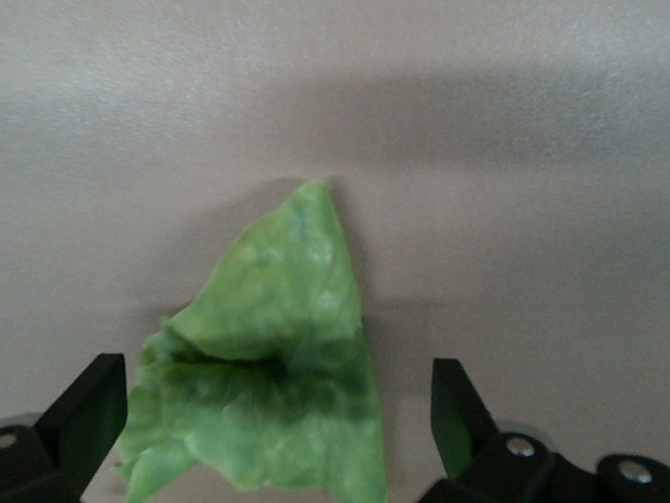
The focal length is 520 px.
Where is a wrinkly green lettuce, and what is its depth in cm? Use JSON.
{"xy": [256, 388], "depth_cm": 16.8}
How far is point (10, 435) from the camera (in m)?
0.108
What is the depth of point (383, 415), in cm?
18.4
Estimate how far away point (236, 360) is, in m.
0.168
